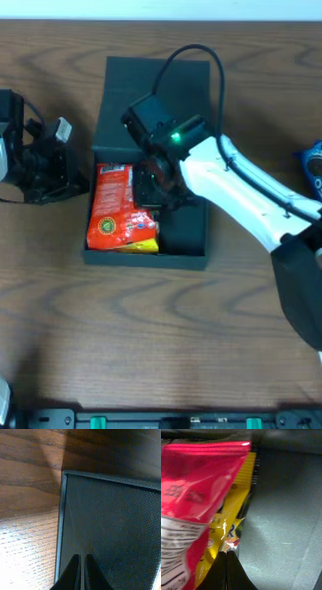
Judging by eye, the container floor near <292, 532> is 12.7 cm from the camera.
The real-world distance between the container floor near <292, 532> and point <208, 458> is approximately 9.2 cm.
In camera coordinates, point <250, 528> has a depth of 12.9 cm.
Comparing point <283, 546> and point <221, 573>, the smaller distance from the camera belongs to point <221, 573>.
From the lens, point <238, 499> is about 10.1 cm away.
